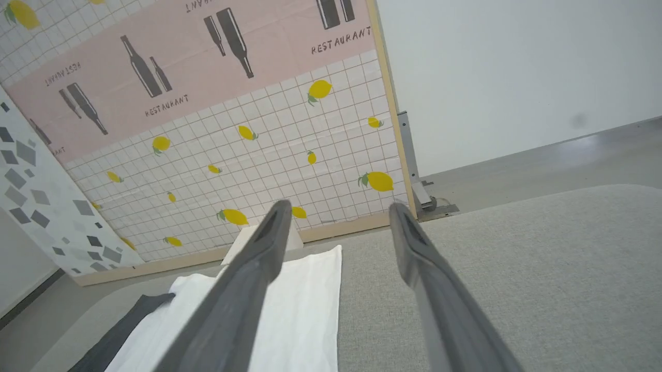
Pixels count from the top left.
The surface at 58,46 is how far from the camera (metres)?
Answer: 0.754
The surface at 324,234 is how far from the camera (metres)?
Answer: 1.036
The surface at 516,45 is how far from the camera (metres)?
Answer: 0.821
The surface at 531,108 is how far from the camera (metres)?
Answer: 0.914
